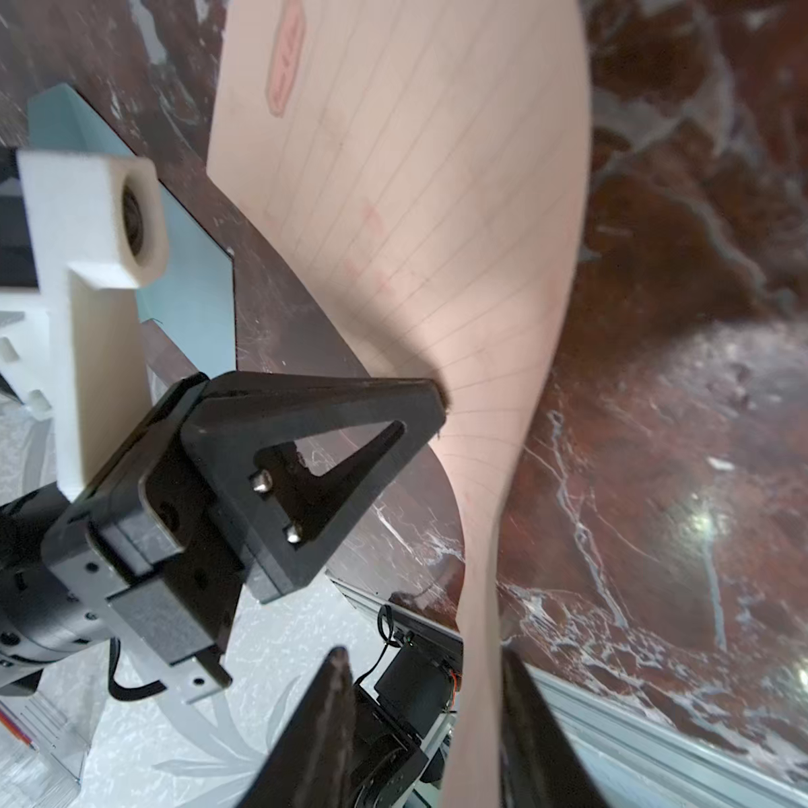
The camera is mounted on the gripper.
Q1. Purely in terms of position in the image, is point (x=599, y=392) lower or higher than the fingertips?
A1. Higher

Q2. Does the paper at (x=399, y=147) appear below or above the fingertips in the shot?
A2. Above

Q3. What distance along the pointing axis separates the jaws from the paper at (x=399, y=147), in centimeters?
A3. About 6.2 cm

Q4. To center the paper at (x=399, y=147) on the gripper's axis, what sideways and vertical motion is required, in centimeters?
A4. 0.6 cm left, 9.1 cm up

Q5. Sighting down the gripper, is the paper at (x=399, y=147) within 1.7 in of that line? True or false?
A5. False

